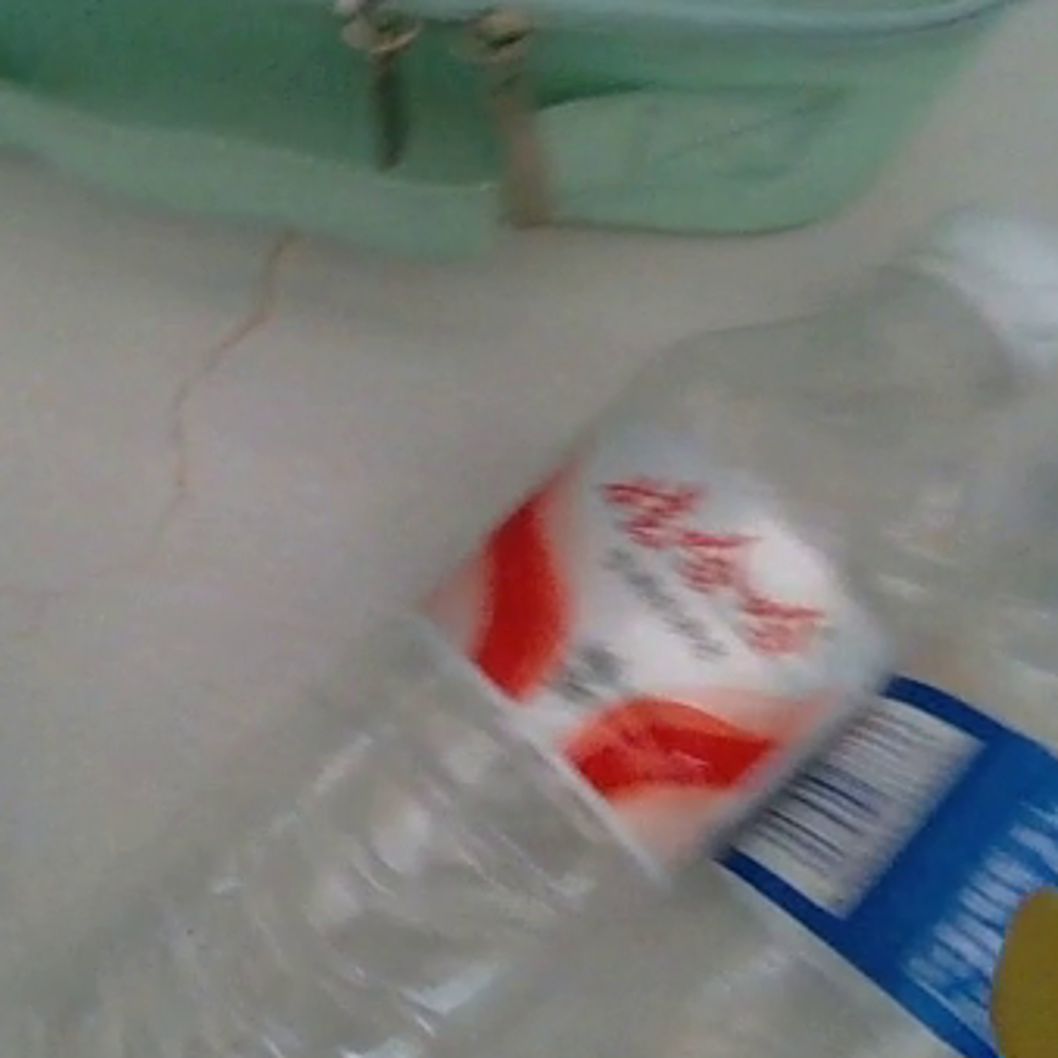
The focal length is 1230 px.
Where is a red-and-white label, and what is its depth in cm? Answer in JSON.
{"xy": [672, 638], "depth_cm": 17.5}
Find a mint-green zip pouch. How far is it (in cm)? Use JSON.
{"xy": [413, 4], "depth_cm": 17.2}
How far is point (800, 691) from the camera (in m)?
0.176
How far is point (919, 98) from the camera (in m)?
0.198
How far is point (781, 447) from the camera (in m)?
0.186
